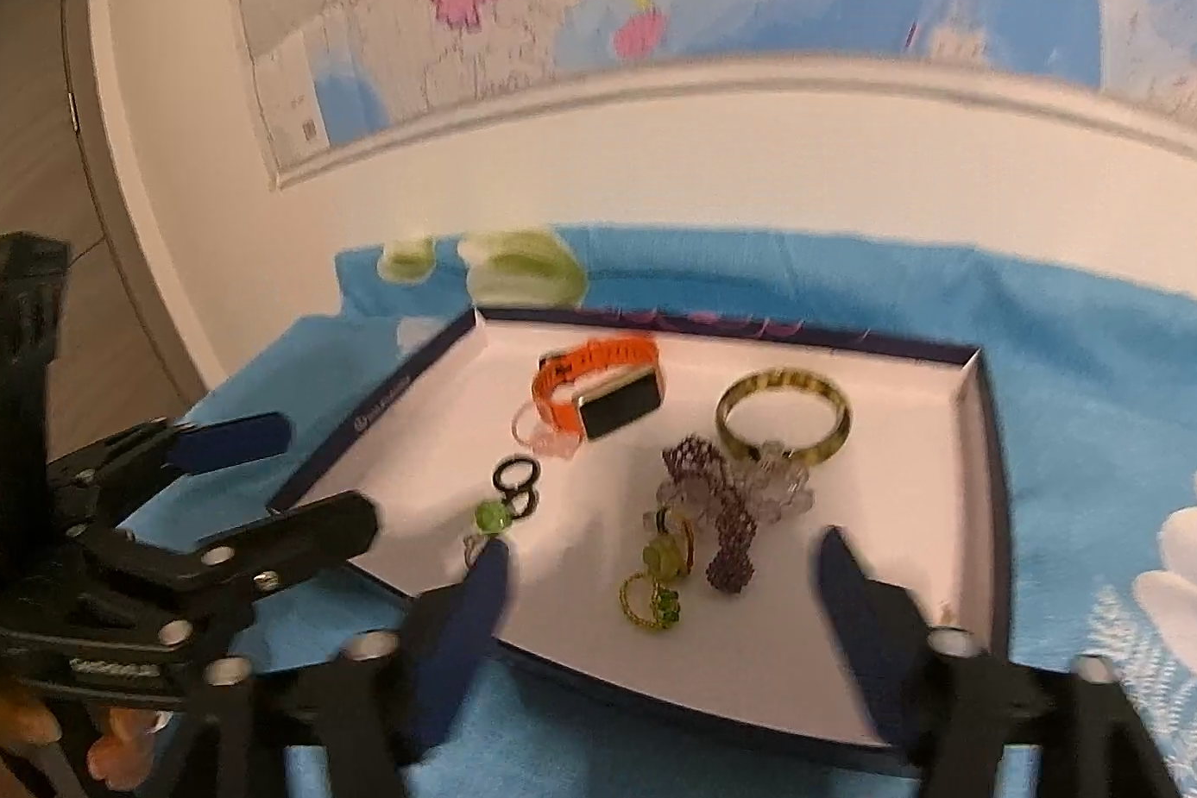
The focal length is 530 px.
If the flowered blue cloth at <1099, 361> were slid sideways to the farther side edge of the photo, which edge would it reach, left or right?
Left
Suppose the flowered blue cloth at <1099, 361> gets bumped rightward in the photo. Does that move it toward the centre?
No
